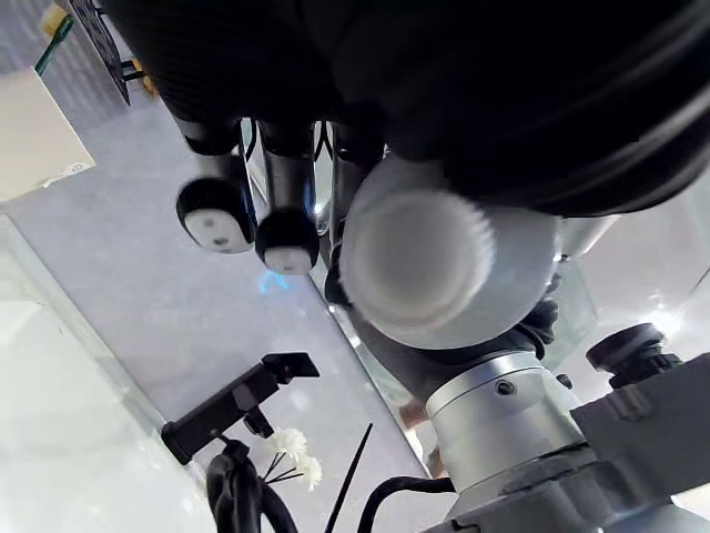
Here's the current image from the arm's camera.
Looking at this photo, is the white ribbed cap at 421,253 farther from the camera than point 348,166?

No

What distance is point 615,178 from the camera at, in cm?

About 5.2 centimeters

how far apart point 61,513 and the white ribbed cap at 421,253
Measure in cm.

About 38.9 centimeters

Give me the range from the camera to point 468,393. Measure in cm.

About 21.6 centimeters

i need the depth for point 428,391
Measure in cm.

About 23.2 centimeters

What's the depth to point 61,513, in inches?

About 10.9 inches

